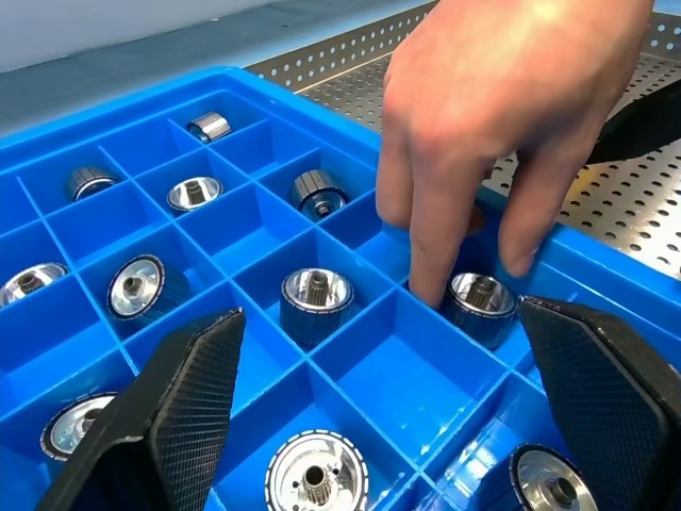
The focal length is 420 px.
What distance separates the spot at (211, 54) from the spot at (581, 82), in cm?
Straight line: 48.5 centimetres.
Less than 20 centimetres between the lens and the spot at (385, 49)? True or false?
false
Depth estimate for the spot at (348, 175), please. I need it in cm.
Close to 25.8 centimetres.
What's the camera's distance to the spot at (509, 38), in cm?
It's about 12.1 centimetres away.
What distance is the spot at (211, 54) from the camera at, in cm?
About 50.3 centimetres.
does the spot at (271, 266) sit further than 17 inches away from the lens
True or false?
false
